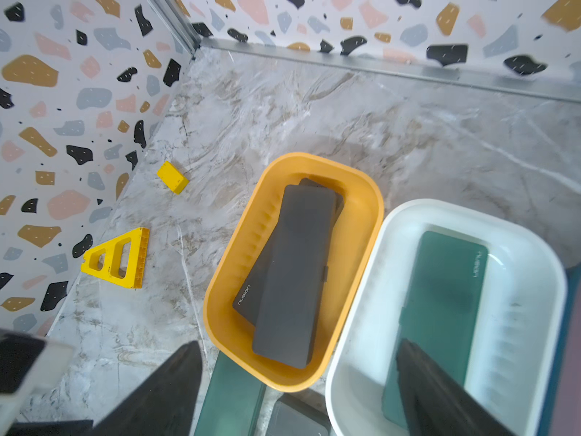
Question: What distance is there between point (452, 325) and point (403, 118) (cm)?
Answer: About 27.4 centimeters.

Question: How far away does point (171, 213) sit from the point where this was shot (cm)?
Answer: About 45.2 centimeters.

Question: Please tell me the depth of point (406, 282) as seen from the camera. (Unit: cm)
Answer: About 30.1 centimeters.

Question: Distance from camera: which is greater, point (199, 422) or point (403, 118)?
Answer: Point (403, 118).

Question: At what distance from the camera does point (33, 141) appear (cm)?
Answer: About 41.8 centimeters.

